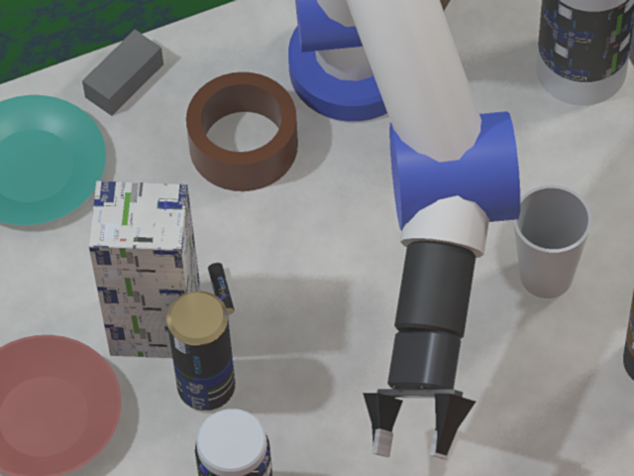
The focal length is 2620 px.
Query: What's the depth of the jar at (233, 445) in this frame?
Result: 7.2 feet.
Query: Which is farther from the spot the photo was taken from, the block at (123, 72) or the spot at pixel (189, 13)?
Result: The spot at pixel (189, 13).
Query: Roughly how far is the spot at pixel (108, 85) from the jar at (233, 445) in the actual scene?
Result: 1.5 feet.
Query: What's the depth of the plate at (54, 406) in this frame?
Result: 7.8 feet.
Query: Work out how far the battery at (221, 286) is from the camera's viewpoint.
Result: 7.9 feet.
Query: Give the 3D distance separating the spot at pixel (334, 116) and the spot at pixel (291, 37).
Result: 0.3 feet.
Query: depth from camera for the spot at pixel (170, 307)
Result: 7.4 feet.
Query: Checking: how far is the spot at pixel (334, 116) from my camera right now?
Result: 8.2 feet.
